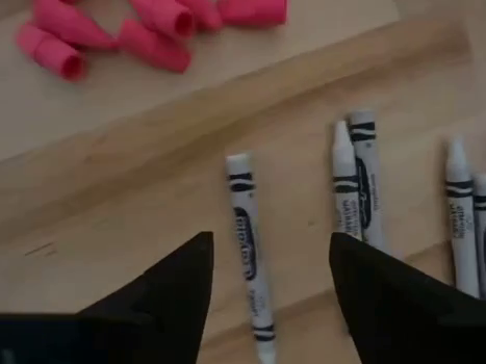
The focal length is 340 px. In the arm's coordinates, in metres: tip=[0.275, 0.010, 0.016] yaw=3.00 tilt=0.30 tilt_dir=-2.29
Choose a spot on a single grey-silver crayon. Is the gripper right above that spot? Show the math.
Single grey-silver crayon: at (249, 255)
Spot straight below the gripper: (260, 233)
Gap right in the image: about -0.004 m
Gap up in the image: about -0.008 m
Image right, in the arm's axes = (cos(yaw), sin(yaw)) = (cos(3.00), sin(3.00)) = (-0.990, 0.141)
Image up, in the arm's axes = (-sin(yaw), cos(yaw)) = (-0.141, -0.990)
Move = gap right * image right + gap up * image up = -0.004 * (-0.990, 0.141) + (-0.008) * (-0.141, -0.990) = (0.005, 0.007) m
Goal = tip + move = (0.275, 0.010) + (0.005, 0.007) = (0.280, 0.017) m
Distance to move = sqrt(0.005^2 + 0.007^2) = 0.009 m
Lined up (within 0.02 m)? 0.009 < 0.02, so yes
